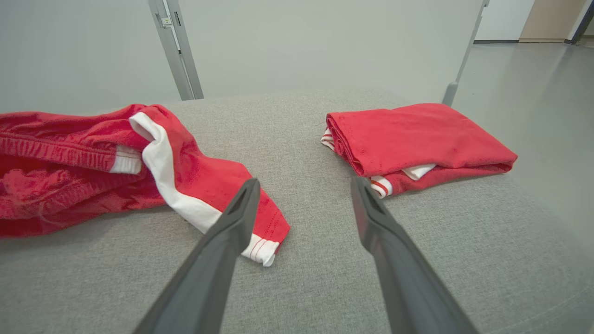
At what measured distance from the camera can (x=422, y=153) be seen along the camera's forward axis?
0.240 meters

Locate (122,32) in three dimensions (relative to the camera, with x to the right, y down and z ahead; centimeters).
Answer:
(-49.8, -38.3, 63.0)

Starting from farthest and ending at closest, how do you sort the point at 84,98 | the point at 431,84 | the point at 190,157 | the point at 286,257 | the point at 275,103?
1. the point at 431,84
2. the point at 84,98
3. the point at 275,103
4. the point at 190,157
5. the point at 286,257

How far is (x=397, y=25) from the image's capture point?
2.449 ft

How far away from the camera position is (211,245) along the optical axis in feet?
0.231

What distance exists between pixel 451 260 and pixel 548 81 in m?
2.711

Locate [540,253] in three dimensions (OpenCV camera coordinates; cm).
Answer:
(22.4, 8.0, 19.9)

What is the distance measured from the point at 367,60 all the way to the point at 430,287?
0.870m

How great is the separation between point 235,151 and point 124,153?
12.3 cm

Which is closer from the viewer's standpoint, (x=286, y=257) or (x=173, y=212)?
(x=286, y=257)

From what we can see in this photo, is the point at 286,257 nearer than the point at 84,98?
Yes

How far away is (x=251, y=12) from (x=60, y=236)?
699 millimetres

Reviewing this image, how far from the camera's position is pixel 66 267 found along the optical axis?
0.182 meters

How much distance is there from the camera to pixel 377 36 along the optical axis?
75.8cm

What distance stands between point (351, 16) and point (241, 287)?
0.808m

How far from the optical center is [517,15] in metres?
2.615

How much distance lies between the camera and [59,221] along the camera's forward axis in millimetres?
195

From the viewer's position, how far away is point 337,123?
26.7 centimetres

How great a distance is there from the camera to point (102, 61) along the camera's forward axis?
0.661 meters

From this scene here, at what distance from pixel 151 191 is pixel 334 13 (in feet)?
2.412

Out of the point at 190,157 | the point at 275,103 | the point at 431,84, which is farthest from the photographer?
the point at 431,84

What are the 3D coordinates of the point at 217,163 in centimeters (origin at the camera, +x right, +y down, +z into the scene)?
(-7.6, -0.2, 22.1)
